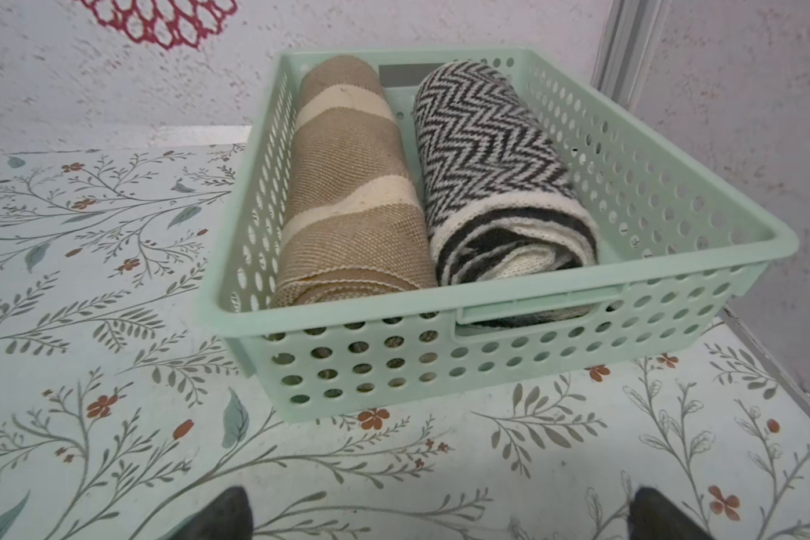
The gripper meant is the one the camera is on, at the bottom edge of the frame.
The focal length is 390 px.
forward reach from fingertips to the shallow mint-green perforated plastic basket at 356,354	3 inches
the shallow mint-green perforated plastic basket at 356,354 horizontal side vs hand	Left
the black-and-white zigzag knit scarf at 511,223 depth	7 inches
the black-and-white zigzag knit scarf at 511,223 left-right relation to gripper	Right
